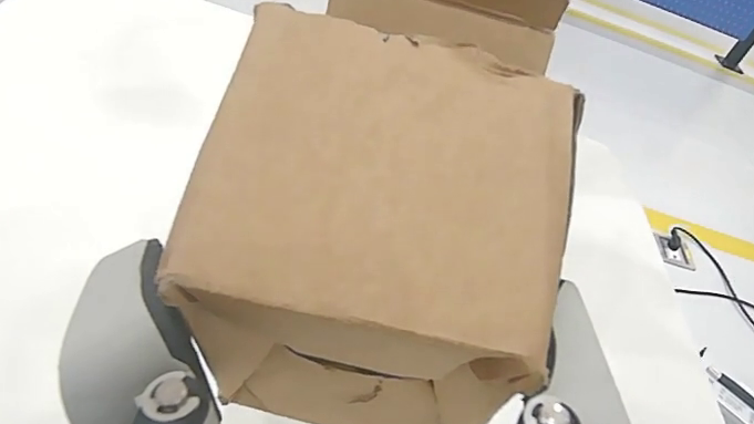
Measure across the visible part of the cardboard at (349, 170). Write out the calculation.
True span ≈ 6.6 cm
Edge pixels: (209, 134), (566, 226)
Span in the image = √((566 − 209)² + (226 − 134)²) = 369 px
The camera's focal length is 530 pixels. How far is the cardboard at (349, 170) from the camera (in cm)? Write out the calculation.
Distance from the camera = focal length × true span ÷ span in the image = 530 × 6.6 ÷ 369 = 9.5 cm
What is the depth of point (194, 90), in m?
0.412
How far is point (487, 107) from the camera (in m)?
0.098
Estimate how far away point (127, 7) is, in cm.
46.1
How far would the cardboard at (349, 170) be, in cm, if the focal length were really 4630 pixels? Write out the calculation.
Distance from the camera = focal length × true span ÷ span in the image = 4630 × 6.6 ÷ 369 = 82.8 cm
